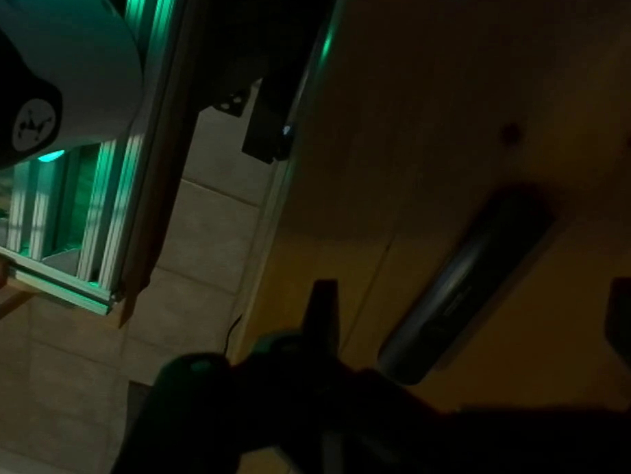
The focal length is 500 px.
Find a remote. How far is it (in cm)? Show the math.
Pixel: (451, 303)
Endpoints: (440, 268), (485, 304)
Apparent span = √((485 − 440)² + (304 − 268)²) = 58 px
Actual span ≈ 4.0 cm
Depth = focal length × actual span ÷ apparent span = 500 × 4.0 ÷ 58 = 34.5 cm
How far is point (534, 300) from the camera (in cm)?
37.4
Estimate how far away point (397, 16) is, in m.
0.290
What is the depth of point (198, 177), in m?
1.425
